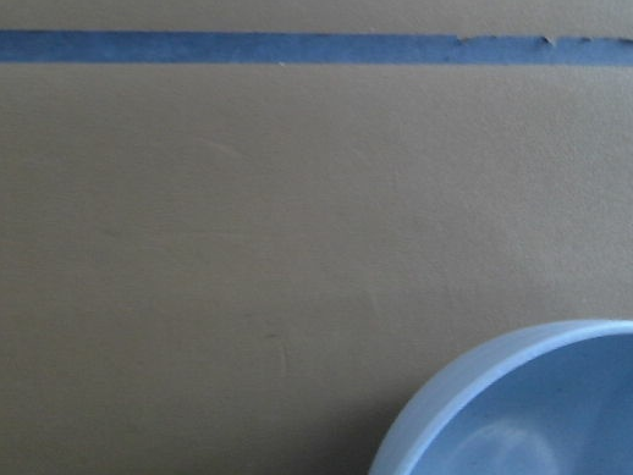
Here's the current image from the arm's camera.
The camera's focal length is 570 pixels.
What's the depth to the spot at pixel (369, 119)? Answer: approximately 18.4 cm
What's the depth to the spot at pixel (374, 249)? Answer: approximately 18.6 cm
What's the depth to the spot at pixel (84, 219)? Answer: approximately 17.1 cm
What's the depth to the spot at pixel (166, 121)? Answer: approximately 17.3 cm
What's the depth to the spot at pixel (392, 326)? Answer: approximately 18.9 cm
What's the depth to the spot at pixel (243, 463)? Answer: approximately 18.5 cm
